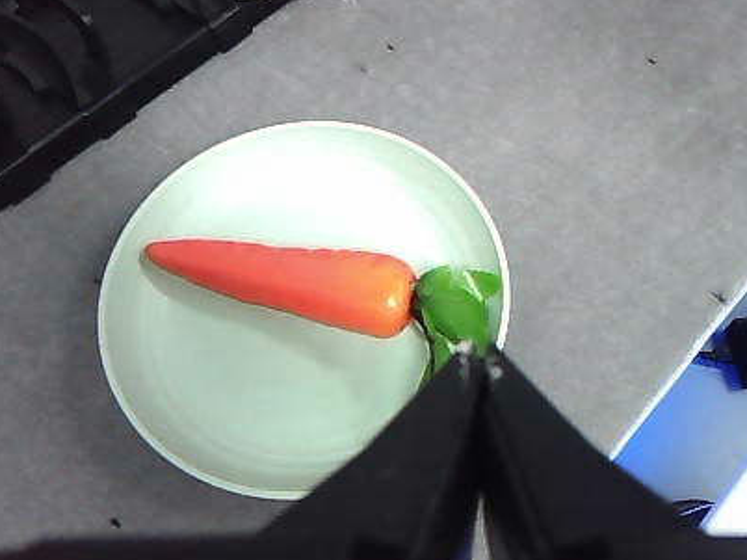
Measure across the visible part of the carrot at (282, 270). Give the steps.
Actual size: about 13.4 cm
Edge pixels: (161, 240), (411, 303)
Size in pixels = sqrt((411 - 161)^2 + (303 - 240)^2) = 258 px
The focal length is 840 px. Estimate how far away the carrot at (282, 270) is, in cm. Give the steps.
Depth = focal length * actual size / size in pixels = 840 * 13.4 / 258 = 43.6 cm
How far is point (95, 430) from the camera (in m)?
0.406
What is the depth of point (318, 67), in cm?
50.9
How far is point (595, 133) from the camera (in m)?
0.496
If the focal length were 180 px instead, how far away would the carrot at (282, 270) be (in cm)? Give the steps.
Depth = focal length * actual size / size in pixels = 180 * 13.4 / 258 = 9.3 cm
